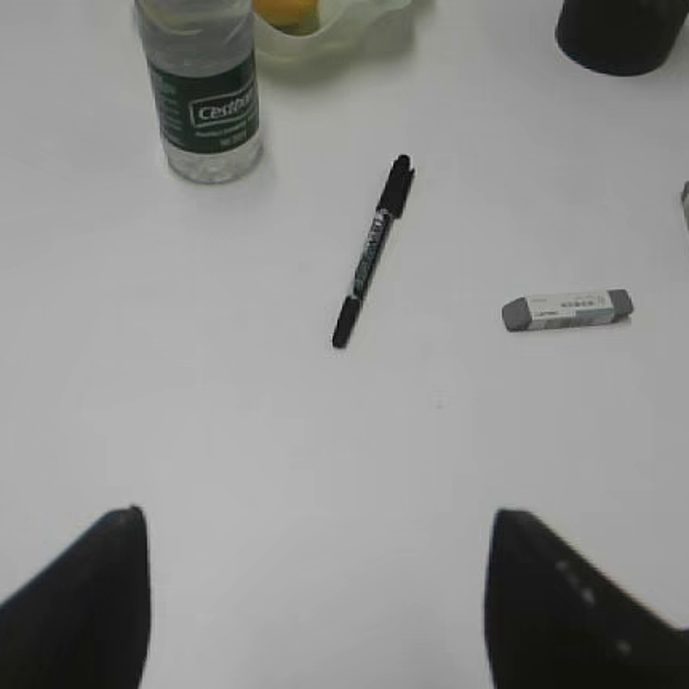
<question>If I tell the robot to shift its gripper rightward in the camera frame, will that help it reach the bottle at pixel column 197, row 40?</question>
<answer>no</answer>
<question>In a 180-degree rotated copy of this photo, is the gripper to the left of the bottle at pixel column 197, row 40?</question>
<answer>yes</answer>
